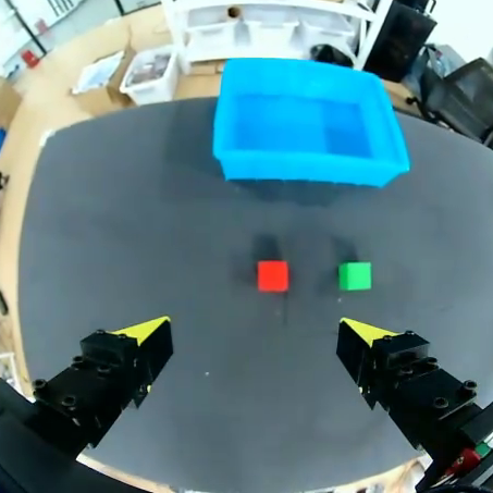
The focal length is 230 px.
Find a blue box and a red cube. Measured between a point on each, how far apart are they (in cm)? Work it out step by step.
Blue box: at (310, 165), depth: about 24.3 cm
Red cube: at (274, 276), depth: about 23.9 cm
Difference across the image: about 12.8 cm
Depth difference = 24.3 - 23.9 = 0.4 cm
Distance = sqrt(difference across the image^2 + depth difference^2) = sqrt(12.8^2 + 0.4^2) = 12.8 cm
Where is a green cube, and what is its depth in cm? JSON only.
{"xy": [354, 276], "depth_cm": 24.0}
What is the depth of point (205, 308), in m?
0.26
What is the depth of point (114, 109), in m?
1.10
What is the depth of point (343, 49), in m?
0.99
